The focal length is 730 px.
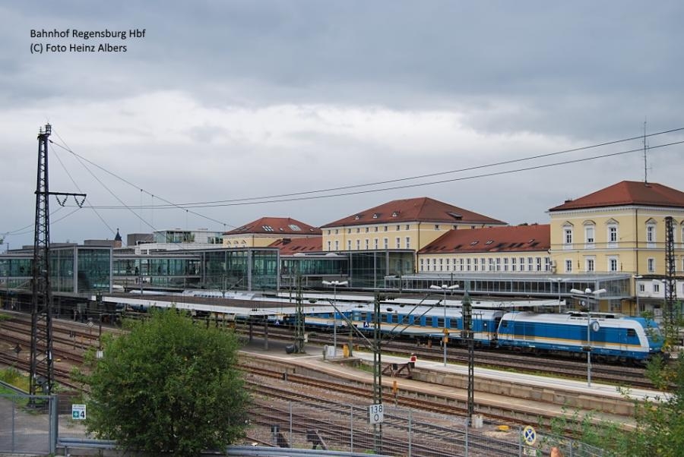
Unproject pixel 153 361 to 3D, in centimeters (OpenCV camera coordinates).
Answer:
(-541, 383, 2091)

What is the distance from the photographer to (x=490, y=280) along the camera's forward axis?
7044 cm

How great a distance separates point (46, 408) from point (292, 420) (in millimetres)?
10883

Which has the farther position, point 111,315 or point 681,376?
point 111,315

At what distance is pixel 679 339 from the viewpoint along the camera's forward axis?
14.3m

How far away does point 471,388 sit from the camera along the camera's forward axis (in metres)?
29.3

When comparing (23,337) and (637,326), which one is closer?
(637,326)

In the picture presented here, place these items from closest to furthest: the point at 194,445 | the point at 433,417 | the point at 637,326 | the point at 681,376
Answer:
1. the point at 681,376
2. the point at 194,445
3. the point at 433,417
4. the point at 637,326

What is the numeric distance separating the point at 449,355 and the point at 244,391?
2706 cm

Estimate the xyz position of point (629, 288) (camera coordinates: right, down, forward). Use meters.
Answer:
(25.18, 5.22, 63.69)

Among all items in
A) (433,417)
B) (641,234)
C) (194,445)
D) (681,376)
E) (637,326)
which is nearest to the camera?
(681,376)

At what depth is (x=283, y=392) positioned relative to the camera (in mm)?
34719

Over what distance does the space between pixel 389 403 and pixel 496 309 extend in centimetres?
1977

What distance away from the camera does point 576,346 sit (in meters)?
43.1

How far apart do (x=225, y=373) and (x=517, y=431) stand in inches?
448

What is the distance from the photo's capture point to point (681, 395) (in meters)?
12.7

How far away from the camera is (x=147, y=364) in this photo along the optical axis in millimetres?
20531

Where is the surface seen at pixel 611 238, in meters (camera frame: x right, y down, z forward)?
(24.47, 0.93, 66.06)

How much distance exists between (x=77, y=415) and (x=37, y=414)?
683cm

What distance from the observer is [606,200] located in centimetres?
6731

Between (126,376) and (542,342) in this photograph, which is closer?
(126,376)

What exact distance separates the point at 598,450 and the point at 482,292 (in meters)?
54.7

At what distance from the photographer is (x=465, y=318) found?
36.7m
